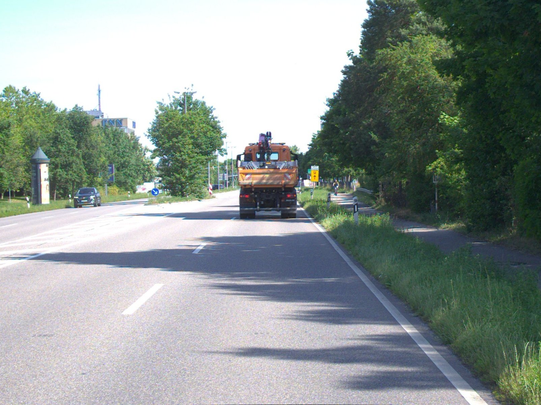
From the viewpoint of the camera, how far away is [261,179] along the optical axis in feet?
159

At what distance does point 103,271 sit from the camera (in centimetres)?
1953

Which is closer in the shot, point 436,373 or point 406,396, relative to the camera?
point 406,396

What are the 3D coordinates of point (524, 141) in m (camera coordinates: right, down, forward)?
(6.15, -1.47, 27.92)

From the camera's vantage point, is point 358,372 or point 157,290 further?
point 157,290

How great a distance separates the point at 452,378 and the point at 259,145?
1779 inches

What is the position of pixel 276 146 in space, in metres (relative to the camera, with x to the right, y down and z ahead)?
(0.27, -2.37, 49.02)

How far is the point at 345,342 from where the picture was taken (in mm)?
10868

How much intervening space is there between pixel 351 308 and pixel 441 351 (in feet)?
12.1

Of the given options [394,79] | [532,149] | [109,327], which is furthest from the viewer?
[394,79]

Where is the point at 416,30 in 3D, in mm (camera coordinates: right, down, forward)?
(6127, -7183, 48620)

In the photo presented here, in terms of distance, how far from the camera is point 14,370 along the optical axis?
9325 millimetres

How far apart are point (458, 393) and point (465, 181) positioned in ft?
103

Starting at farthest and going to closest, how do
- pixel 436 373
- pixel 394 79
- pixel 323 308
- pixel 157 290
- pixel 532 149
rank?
pixel 394 79 → pixel 532 149 → pixel 157 290 → pixel 323 308 → pixel 436 373

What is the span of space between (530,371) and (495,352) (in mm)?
1202

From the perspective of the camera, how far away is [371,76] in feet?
170

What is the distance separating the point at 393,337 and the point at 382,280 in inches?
252

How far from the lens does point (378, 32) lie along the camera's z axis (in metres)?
54.3

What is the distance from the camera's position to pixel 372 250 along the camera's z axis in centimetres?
2240

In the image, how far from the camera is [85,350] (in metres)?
10.4

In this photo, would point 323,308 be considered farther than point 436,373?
Yes

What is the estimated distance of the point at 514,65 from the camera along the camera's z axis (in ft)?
73.8

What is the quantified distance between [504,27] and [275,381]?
11.8 meters
